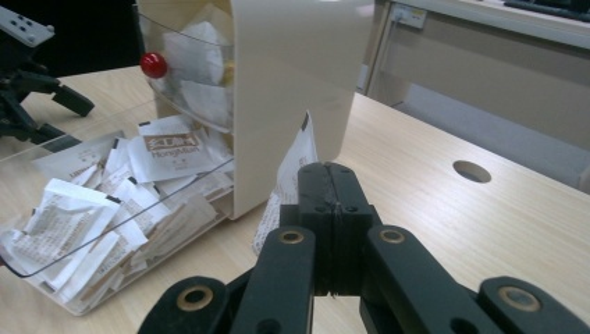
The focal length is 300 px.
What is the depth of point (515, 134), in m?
1.412
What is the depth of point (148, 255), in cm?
20.9
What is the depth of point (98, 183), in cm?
23.0
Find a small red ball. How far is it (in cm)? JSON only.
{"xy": [152, 61], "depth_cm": 20.2}
